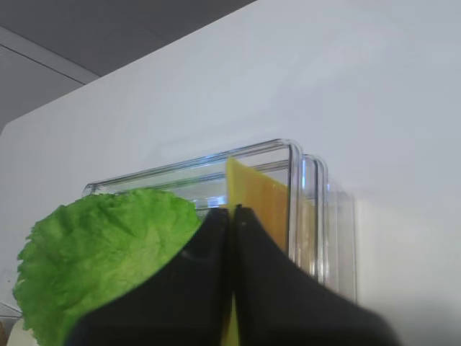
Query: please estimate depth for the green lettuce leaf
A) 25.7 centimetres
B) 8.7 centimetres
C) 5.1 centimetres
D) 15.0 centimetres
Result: A
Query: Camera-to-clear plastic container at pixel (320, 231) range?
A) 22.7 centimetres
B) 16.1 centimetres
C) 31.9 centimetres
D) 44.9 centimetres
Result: B
